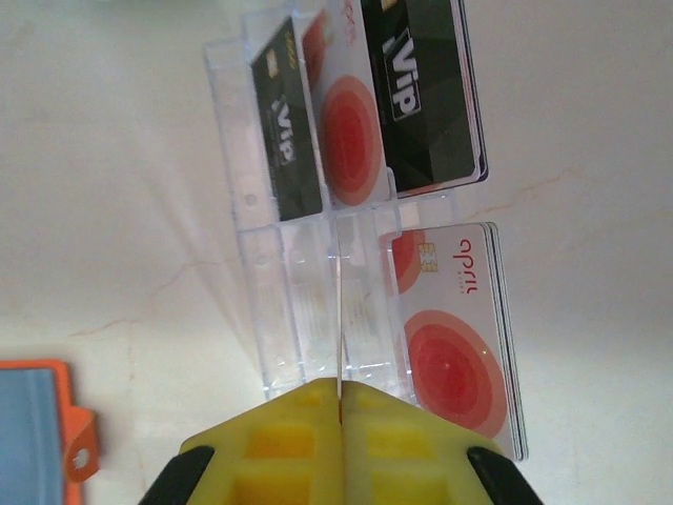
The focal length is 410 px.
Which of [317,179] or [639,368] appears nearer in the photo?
[317,179]

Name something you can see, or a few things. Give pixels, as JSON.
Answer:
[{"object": "clear tray", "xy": [268, 316]}]

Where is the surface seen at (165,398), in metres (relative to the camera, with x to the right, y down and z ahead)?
(-0.104, 0.090, 0.254)

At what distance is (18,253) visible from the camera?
0.807 feet

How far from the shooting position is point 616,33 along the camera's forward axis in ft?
0.805

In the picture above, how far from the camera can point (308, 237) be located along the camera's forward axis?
0.814ft

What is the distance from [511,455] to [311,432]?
109 millimetres

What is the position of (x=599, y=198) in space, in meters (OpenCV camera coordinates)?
(0.164, -0.033, 0.252)

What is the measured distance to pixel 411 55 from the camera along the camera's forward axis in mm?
150

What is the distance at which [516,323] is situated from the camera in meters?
0.257

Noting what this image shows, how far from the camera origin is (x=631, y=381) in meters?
0.261

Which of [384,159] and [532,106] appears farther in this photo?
[532,106]

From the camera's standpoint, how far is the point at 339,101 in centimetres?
17.5

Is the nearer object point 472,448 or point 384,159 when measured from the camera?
point 472,448

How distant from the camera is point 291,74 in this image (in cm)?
18.6

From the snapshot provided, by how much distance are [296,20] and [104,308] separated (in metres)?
0.196

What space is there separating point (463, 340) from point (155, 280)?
7.25 inches

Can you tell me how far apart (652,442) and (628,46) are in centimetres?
24.8
